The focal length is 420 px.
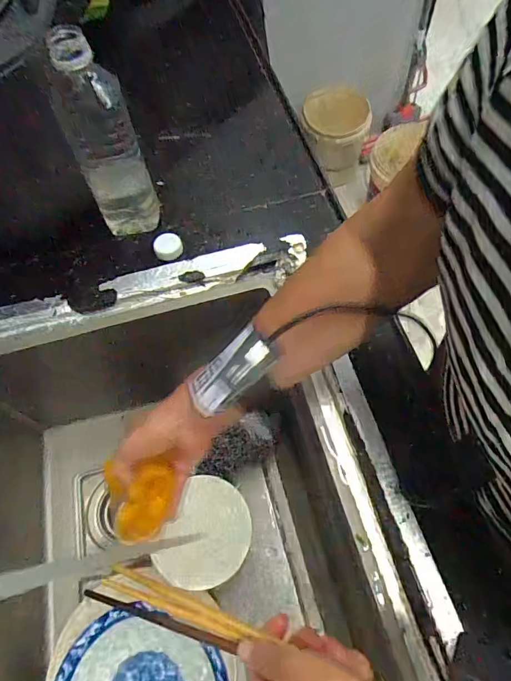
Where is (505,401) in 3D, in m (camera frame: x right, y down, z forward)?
(0.119, 0.029, 0.198)

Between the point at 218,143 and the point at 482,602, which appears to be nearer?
the point at 482,602

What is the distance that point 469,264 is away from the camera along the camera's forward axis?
0.204 metres

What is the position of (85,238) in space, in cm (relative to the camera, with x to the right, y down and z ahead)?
(-19.4, -11.7, 47.5)

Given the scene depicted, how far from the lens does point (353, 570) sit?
47.9cm

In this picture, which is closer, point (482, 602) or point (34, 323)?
point (482, 602)

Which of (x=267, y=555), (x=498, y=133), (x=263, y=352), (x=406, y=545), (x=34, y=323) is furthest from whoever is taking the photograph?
(x=267, y=555)

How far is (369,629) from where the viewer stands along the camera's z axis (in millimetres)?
443

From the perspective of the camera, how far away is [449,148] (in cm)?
20.7

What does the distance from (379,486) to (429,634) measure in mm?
104

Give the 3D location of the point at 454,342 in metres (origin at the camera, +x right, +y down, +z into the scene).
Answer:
(0.109, 0.001, 0.228)

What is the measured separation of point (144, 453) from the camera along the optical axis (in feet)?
1.172

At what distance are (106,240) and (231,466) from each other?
1.019 ft

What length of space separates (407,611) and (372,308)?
0.230 m

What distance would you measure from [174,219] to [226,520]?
355mm

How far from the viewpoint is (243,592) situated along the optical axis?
1.604 feet

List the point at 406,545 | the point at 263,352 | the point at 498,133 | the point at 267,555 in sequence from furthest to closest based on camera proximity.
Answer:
the point at 267,555 > the point at 406,545 > the point at 263,352 > the point at 498,133

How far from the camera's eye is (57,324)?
452 millimetres

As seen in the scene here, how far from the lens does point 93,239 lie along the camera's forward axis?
477mm

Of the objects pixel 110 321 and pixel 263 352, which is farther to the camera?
pixel 110 321

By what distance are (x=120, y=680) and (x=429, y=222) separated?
504mm

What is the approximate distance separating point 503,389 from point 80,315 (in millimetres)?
404

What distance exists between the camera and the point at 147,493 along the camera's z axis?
0.378 meters
